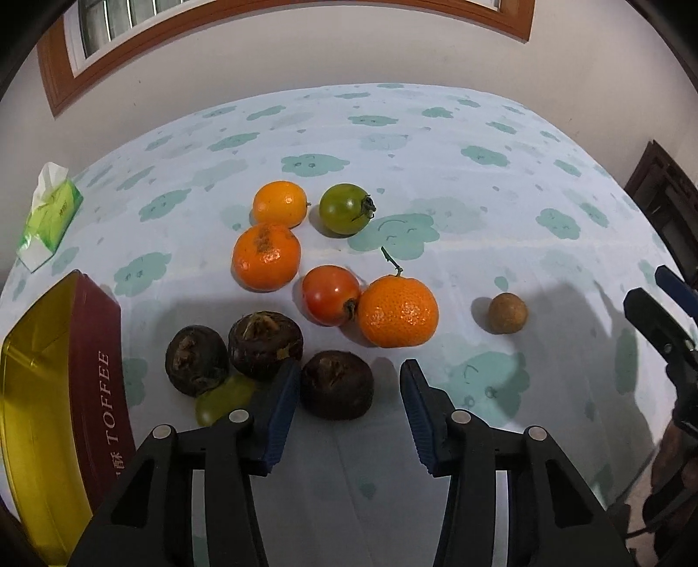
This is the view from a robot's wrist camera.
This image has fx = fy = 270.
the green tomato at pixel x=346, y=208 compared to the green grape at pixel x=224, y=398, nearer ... the green grape
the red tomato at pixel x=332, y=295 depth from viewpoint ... 131 millimeters
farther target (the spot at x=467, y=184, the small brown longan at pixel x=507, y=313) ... the spot at x=467, y=184
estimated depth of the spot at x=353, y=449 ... 115 millimeters
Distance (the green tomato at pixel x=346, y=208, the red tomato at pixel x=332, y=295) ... 65 millimeters
